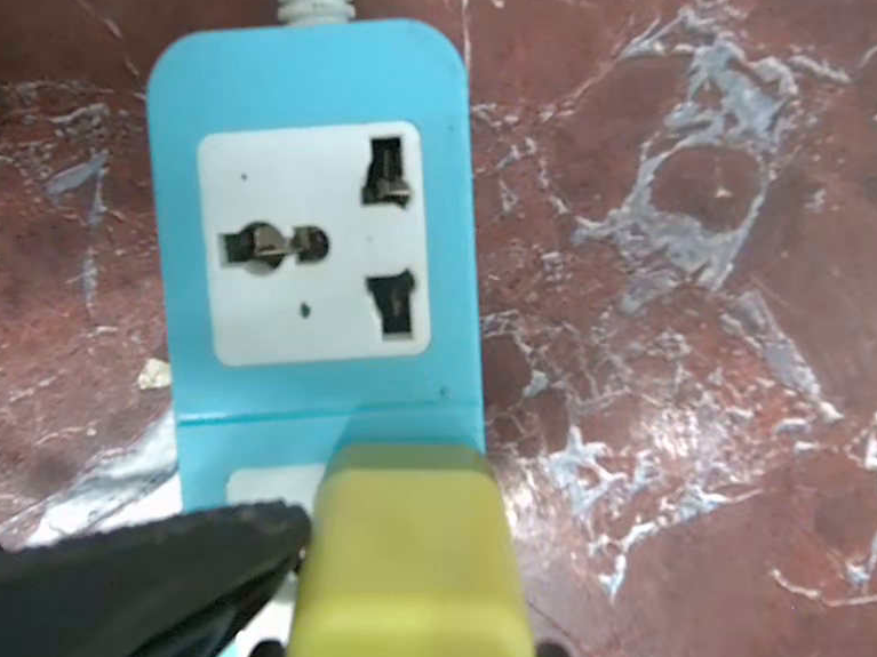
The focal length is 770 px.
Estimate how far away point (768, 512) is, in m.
0.156
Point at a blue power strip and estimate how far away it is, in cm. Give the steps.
Position in the image: (276, 416)
Endpoints: (162, 274), (473, 246)
Apparent span = √((473 − 162)² + (274 − 246)²) = 312 px
Physical span ≈ 4.8 cm
Depth = focal length × physical span ÷ apparent span = 770 × 4.8 ÷ 312 = 11.8 cm
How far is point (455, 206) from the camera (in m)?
0.118
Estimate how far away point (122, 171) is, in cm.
14.9
